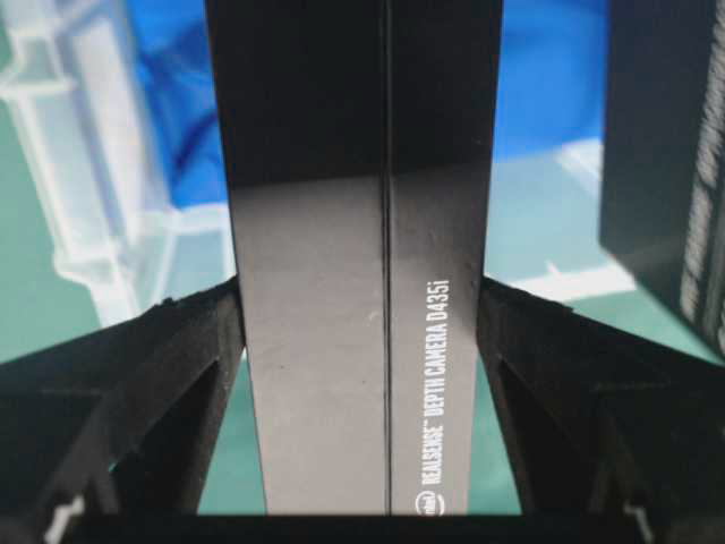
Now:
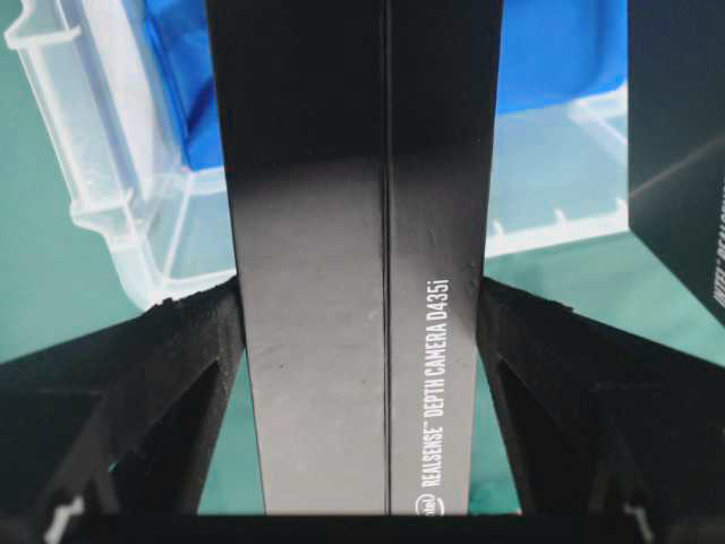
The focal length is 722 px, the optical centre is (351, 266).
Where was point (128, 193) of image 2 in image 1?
[115, 243]
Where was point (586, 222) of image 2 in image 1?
[577, 279]
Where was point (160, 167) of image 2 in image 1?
[146, 205]
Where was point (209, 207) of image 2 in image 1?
[196, 244]
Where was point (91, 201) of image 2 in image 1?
[76, 251]
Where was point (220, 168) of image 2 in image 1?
[207, 204]
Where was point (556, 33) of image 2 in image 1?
[550, 82]
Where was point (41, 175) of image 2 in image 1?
[23, 205]
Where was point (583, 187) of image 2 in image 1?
[575, 241]
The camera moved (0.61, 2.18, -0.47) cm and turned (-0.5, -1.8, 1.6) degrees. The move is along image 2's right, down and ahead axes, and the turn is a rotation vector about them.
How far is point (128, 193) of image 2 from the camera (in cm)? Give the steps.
Same point in image 1: (115, 243)
Lens distortion: small
Without the rotation = (115, 243) rotated by (0.5, 1.8, -1.6) degrees = (139, 243)
Shift in y = 243 − 193 = 50 px
Pixels from centre = 243 − 266 = -23 px
Depth = (focal length × move down − pixels from centre × move ahead) / shift = (722 × 2.18 − (-23) × (-0.47)) / 50 = (1573.96 − 10.81) / 50 = 1563.15 / 50 = 31.3 cm
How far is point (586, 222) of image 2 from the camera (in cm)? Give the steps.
Same point in image 1: (577, 279)
Lens distortion: small
Without the rotation = (577, 279) rotated by (0.5, 1.8, -1.6) degrees = (602, 266)
Shift in y = 266 − 222 = 44 px
Pixels from centre = 266 − 266 = 0 px
Depth = (focal length × move down − pixels from centre × move ahead) / shift = (722 × 2.18 − 0 × (-0.47)) / 44 = (1573.96 − 0) / 44 = 1573.96 / 44 = 35.8 cm
